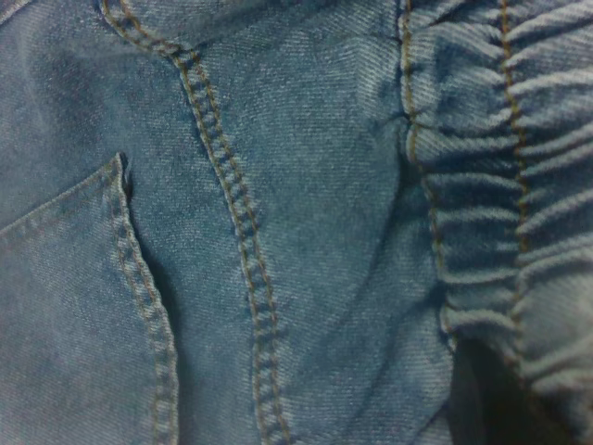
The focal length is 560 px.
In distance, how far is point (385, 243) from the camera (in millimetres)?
138

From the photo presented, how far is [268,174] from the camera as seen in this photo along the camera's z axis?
15.3 centimetres

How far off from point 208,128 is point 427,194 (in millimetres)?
70

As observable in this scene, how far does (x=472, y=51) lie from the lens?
122 millimetres

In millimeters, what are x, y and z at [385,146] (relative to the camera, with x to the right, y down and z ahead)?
(22, -19, 134)

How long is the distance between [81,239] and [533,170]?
0.480 ft

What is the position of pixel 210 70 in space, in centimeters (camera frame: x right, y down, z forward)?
(-2.3, -4.5, 16.1)

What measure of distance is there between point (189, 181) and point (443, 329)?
0.286 feet

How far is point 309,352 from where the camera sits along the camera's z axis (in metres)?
0.146

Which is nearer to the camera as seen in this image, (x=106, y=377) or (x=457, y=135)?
(x=457, y=135)

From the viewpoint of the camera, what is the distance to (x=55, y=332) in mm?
207

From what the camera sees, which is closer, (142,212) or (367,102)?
(367,102)

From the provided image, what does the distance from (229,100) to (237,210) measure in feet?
0.103

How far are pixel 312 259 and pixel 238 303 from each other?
2.9 centimetres

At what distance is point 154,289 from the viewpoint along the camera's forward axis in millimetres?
181

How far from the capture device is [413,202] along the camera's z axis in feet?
0.436

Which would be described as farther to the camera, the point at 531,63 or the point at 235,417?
the point at 235,417

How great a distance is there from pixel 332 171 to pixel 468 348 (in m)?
0.052

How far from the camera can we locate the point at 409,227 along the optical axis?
13.4 cm

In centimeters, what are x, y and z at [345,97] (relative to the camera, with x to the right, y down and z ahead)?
(1.3, -3.1, 13.6)

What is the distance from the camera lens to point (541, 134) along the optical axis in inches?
4.57
